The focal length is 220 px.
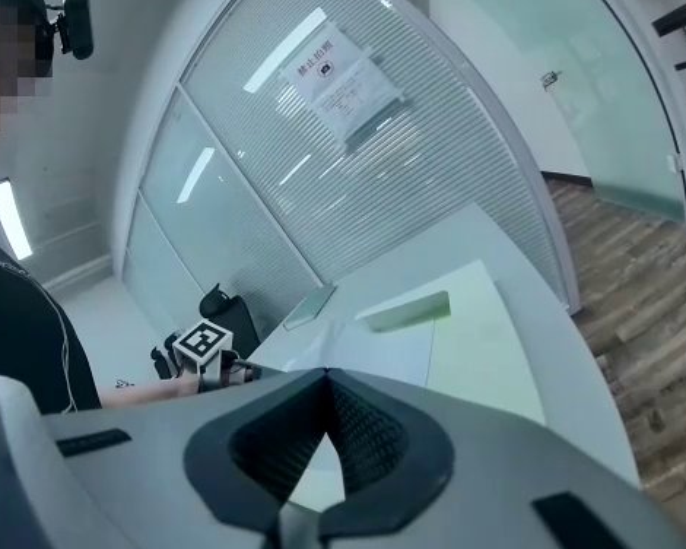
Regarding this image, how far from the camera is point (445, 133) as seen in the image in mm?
734

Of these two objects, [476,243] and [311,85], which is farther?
[311,85]

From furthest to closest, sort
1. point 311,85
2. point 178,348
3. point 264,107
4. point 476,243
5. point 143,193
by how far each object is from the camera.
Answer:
1. point 143,193
2. point 264,107
3. point 311,85
4. point 476,243
5. point 178,348

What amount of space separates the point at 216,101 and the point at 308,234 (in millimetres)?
971

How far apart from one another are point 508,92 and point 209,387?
3.892 feet

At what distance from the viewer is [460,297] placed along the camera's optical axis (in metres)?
0.266

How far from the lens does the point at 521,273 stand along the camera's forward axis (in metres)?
0.298

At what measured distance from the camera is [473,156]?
2.421ft

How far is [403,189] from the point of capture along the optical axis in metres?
0.886

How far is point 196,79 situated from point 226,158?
60.8 cm

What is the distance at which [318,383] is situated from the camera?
101 millimetres

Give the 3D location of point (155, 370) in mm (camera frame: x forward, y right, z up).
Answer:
(2706, -2956, -1577)

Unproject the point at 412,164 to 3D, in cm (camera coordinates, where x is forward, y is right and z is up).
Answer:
(83.0, 29.0, 45.1)

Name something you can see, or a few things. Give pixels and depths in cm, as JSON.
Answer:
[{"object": "sheet", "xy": [378, 354], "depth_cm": 38.7}]

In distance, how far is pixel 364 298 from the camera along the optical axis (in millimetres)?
686

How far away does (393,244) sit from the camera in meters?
1.009

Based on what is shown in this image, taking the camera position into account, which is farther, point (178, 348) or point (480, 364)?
point (178, 348)

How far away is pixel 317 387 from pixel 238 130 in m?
1.346
